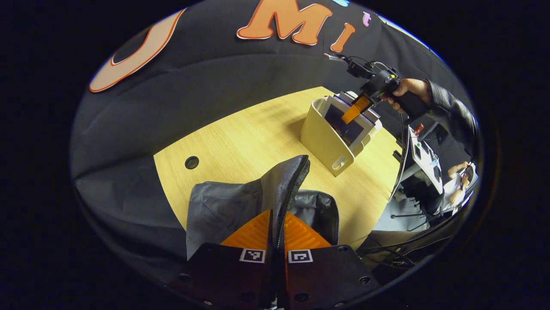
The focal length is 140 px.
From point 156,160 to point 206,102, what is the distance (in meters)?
0.32

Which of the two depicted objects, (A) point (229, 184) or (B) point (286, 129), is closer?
(A) point (229, 184)

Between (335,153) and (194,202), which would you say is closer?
(194,202)

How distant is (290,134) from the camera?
1.769 ft

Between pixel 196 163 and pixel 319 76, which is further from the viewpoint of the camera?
pixel 319 76

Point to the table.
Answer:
(240,133)

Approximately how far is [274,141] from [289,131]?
0.300 feet

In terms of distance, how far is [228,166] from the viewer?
42.7cm

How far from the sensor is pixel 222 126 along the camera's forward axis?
511mm

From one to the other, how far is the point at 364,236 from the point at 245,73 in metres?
0.78

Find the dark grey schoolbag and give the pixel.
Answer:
(223,206)

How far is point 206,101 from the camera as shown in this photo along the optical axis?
1.280 feet

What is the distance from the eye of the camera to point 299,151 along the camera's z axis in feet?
1.64

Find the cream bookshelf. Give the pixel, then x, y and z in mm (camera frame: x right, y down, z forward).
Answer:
[324,140], at (160, -65, 419)

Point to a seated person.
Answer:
(459, 183)

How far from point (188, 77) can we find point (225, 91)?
0.16m

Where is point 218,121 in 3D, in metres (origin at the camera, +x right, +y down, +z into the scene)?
(-0.237, -0.175, 0.523)

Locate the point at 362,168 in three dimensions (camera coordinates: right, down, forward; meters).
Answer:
(0.377, 0.053, 0.502)

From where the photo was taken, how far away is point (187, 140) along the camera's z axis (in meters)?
0.45

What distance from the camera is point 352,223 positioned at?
367mm

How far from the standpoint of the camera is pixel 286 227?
0.331 ft
